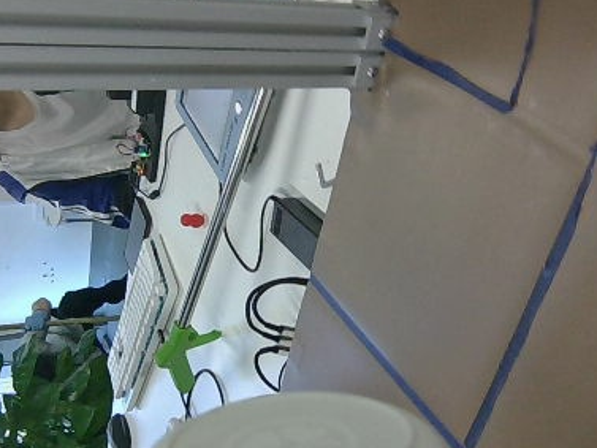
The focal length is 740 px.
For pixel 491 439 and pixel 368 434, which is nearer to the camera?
pixel 368 434

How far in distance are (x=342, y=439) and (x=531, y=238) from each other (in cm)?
39.6

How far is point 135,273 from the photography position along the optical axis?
1.347 metres

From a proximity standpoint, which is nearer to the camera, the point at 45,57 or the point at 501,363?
the point at 45,57

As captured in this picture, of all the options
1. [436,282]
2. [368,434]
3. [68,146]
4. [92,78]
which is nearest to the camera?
[368,434]

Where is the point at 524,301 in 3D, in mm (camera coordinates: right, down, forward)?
(151, 52, 506)

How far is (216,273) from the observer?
109.5cm

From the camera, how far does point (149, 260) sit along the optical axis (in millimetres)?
1283

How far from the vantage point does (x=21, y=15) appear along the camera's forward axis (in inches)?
17.51

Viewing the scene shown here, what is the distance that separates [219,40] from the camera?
51.8 centimetres

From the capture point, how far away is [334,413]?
0.141m

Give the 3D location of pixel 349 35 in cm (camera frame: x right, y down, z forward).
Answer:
(3.8, -14.4, 57.3)

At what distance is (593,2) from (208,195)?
71.2 centimetres

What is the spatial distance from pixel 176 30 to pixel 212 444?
1.348ft

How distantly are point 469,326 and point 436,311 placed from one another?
0.120ft

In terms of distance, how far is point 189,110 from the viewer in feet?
3.514

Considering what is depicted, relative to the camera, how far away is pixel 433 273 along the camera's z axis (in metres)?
0.580

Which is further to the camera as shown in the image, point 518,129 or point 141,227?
point 141,227

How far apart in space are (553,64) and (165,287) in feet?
2.894

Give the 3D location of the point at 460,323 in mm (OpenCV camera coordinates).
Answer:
(120, 75, 561)

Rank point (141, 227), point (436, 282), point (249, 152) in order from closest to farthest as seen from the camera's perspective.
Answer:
1. point (436, 282)
2. point (249, 152)
3. point (141, 227)

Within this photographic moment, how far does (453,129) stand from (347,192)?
5.59 inches

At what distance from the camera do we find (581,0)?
449 millimetres
